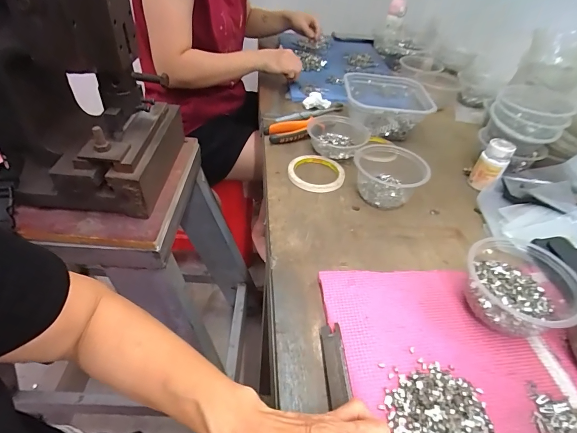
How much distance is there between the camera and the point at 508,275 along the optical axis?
1.307 ft

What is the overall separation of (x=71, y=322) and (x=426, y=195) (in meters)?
0.516

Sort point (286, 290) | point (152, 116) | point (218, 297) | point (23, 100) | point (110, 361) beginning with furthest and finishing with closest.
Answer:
point (218, 297), point (152, 116), point (23, 100), point (286, 290), point (110, 361)

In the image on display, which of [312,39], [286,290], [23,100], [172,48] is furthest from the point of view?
[312,39]

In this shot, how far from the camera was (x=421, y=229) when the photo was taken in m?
0.512

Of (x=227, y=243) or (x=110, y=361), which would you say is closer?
(x=110, y=361)

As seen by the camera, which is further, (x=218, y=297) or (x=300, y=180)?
(x=218, y=297)

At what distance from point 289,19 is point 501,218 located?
0.755 m

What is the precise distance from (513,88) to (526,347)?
0.464 m

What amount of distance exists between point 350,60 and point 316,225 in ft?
2.251

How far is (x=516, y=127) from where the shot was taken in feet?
1.877

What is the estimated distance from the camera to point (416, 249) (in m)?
0.478

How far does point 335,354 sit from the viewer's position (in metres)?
0.341

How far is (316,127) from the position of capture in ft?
2.161

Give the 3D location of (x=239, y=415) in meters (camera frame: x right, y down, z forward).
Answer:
(-0.040, 0.161, 0.275)

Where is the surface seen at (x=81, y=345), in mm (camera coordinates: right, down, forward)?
(-194, 121, 317)

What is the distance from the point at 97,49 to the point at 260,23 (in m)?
0.694

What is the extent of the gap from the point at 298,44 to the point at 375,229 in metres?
0.766

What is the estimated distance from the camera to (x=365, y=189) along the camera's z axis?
0.551 meters

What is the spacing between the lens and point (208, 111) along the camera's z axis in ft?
3.092

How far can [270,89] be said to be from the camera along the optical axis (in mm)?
832

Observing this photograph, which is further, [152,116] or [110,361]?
[152,116]

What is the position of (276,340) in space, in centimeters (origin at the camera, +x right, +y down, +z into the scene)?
(-1.3, 13.4, 36.4)
